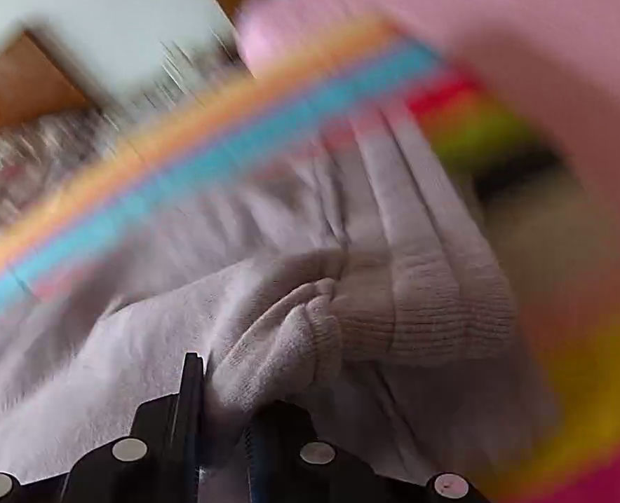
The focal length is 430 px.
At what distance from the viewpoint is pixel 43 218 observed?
502 mm

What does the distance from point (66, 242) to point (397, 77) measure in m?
0.373

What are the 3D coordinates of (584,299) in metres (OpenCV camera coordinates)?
(0.126, 0.020, 0.167)

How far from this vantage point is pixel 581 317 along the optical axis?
16.3 cm

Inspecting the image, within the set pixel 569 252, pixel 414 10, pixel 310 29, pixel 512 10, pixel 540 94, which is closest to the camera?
pixel 569 252

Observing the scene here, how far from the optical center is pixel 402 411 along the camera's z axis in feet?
0.509

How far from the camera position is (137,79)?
1.458 meters

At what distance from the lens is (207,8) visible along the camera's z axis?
133.7 centimetres

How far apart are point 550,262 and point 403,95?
0.185 metres

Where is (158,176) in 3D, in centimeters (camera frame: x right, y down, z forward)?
(-14.9, -7.6, 40.9)

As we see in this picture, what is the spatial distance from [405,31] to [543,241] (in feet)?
0.957

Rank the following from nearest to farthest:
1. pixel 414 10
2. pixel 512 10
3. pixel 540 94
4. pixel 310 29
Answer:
pixel 540 94, pixel 512 10, pixel 414 10, pixel 310 29

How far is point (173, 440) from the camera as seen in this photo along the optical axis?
0.269 ft

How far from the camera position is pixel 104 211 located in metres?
0.419

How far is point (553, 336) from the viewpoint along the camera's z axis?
0.537ft

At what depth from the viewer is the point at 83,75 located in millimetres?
1385

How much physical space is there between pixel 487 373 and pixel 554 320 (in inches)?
1.72

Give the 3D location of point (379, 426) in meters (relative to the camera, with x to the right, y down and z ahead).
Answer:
(0.029, 0.066, 0.156)

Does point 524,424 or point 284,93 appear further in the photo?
point 284,93

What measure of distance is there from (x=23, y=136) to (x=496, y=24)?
155.6 centimetres

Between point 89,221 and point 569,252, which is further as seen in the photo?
point 89,221

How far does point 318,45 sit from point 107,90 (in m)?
1.324

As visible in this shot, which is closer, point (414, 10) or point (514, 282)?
point (514, 282)
